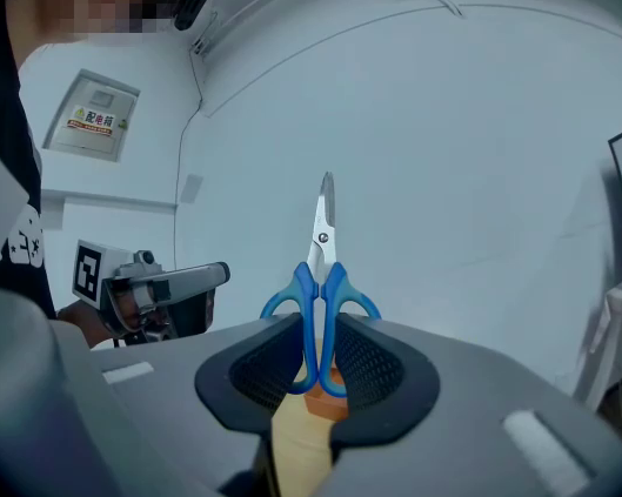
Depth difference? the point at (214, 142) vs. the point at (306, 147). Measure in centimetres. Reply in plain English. 30.5 cm, approximately.
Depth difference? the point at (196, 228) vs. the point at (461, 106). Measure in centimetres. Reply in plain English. 67.7 cm, approximately.
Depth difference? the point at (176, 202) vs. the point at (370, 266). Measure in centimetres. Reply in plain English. 40.6 cm, approximately.
